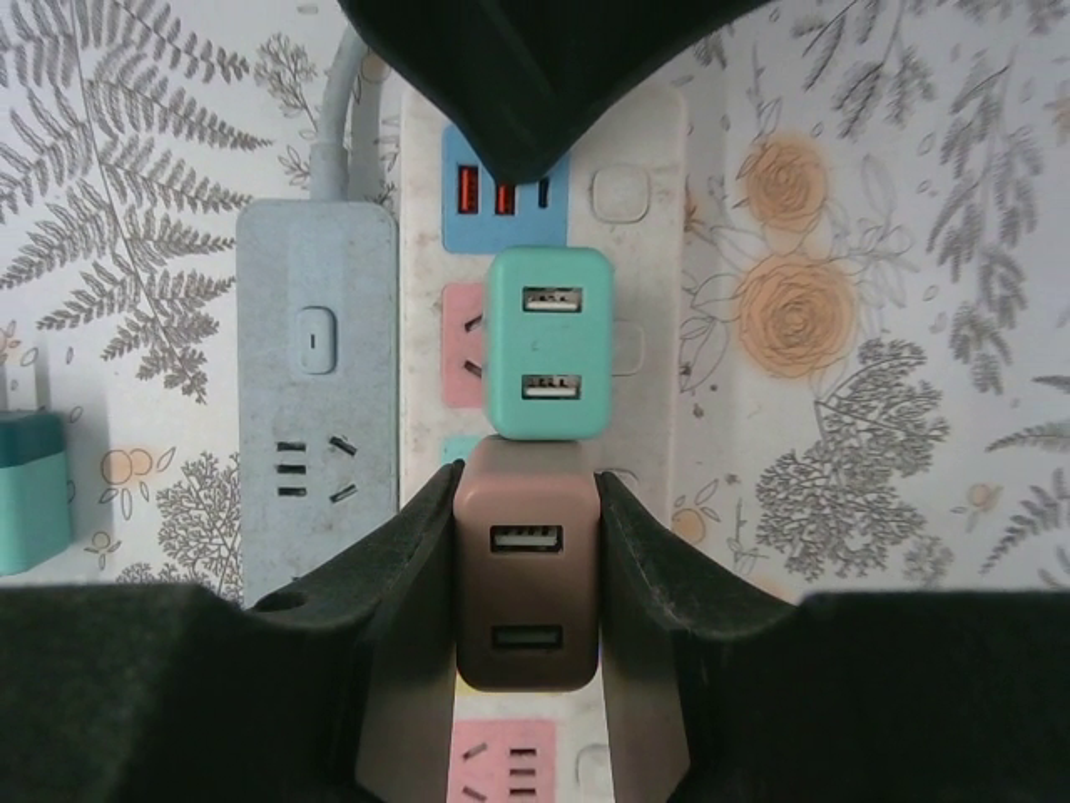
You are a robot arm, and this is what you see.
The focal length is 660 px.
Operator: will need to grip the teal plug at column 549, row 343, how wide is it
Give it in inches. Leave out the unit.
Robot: 1.0
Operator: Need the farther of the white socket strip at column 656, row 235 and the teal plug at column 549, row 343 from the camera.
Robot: white socket strip
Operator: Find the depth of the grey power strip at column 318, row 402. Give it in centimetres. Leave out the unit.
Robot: 18.2
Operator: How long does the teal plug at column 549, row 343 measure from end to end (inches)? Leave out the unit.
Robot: 1.6
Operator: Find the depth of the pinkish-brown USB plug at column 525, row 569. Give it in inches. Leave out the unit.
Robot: 4.4
